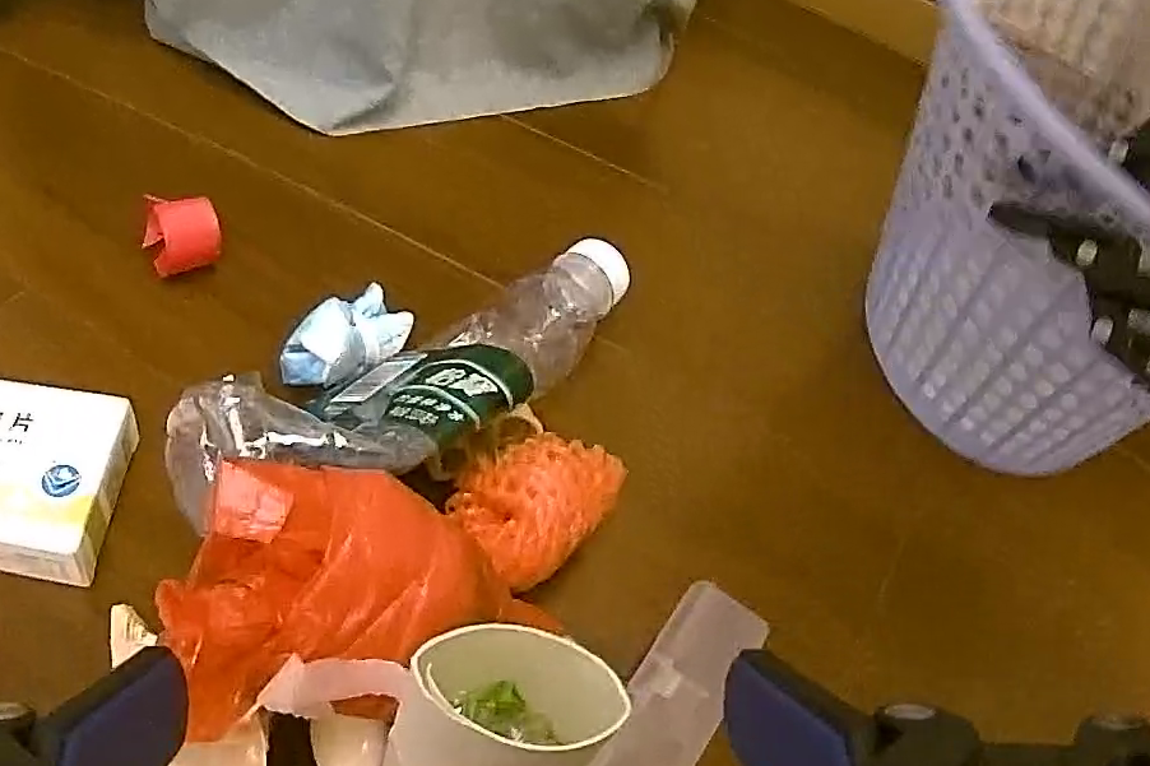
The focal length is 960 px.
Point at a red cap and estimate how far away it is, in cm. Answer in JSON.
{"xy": [181, 233], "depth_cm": 40.9}
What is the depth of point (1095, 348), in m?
0.30
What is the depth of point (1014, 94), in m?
0.26
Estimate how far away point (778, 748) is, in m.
0.12
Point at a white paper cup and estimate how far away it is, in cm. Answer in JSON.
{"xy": [495, 750], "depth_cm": 20.7}
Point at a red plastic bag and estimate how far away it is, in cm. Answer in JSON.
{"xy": [332, 581], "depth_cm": 23.2}
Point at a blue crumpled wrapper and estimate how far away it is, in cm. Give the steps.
Position in the image: (344, 328)
Opposite edges: (277, 374), (391, 310)
Size in pixels = sqrt((391 - 277)^2 + (374 - 310)^2) = 131 px
Physical size: about 5.4 cm
Distance = focal length * physical size / size in pixels = 960 * 5.4 / 131 = 39.6 cm
